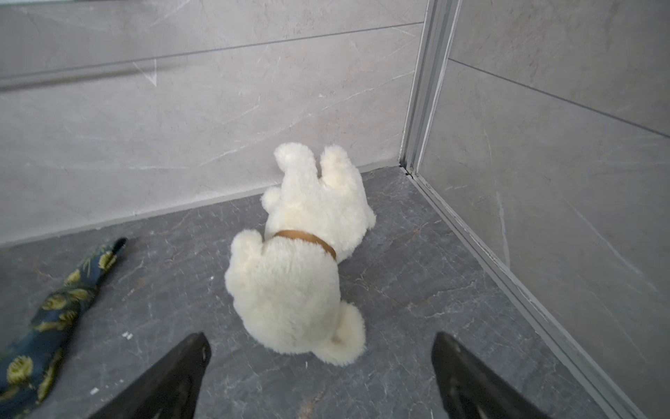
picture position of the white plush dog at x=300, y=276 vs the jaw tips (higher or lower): Higher.
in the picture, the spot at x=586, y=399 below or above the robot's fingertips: Below.
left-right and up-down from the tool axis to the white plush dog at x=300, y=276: Left: 2 cm, then down: 6 cm.
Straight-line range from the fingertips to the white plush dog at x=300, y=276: 13 cm.
